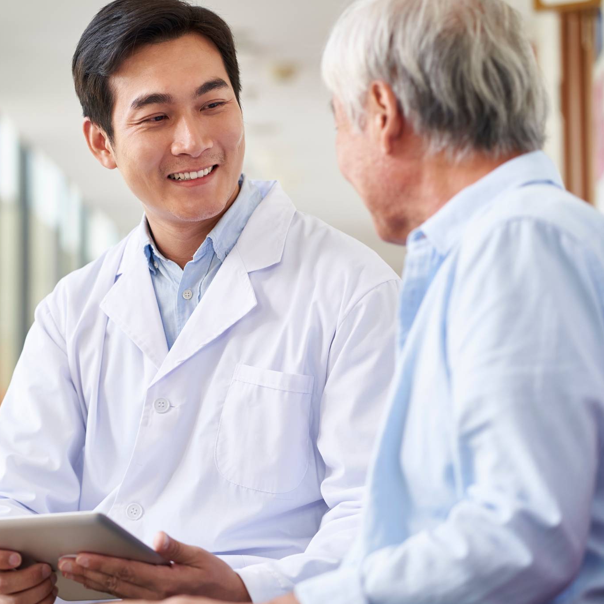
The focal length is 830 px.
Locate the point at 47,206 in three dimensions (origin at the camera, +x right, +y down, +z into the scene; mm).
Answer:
(-2712, -1017, 8841)

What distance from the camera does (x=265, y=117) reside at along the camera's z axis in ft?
24.2

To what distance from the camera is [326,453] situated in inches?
56.9

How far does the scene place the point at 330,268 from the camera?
1.60 m

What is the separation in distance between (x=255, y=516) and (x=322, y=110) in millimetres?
6123

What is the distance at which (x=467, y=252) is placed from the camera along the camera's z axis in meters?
0.87

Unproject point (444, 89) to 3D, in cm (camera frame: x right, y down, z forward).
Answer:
(16, -25, 96)

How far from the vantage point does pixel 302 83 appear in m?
6.61

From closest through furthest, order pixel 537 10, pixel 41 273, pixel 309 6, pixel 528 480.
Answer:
pixel 528 480, pixel 537 10, pixel 309 6, pixel 41 273

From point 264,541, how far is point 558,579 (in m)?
0.75

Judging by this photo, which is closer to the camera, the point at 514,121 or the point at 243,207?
the point at 514,121

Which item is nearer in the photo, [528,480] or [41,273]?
[528,480]

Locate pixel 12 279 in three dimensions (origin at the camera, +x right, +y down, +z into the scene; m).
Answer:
(-2.60, -0.20, 7.44)

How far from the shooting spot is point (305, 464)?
59.4 inches

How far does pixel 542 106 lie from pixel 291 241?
752 millimetres

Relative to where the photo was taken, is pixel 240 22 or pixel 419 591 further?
pixel 240 22

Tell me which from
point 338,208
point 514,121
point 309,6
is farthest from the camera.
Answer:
point 338,208

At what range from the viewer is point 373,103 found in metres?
1.02

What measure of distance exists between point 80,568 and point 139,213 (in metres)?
9.76

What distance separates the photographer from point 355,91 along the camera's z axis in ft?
3.40

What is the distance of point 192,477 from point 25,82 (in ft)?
18.0

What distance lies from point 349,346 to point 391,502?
0.59 m

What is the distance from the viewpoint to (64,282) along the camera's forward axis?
180 cm
